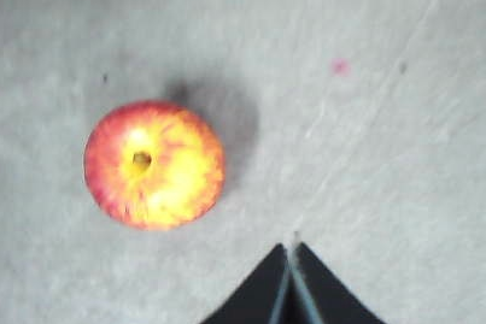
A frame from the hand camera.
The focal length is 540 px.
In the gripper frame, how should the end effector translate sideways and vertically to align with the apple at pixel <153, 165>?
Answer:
Move the gripper 7.4 centimetres left and 4.0 centimetres down.
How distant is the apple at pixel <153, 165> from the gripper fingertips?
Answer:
I estimate 17.6 centimetres.
